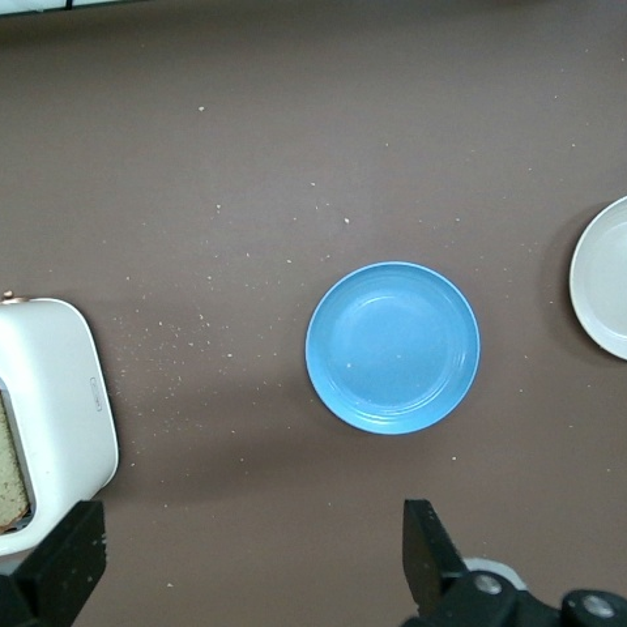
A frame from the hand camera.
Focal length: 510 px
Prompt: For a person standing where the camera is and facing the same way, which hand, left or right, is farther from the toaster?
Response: right

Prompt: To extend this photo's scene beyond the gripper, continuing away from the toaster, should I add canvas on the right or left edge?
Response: right

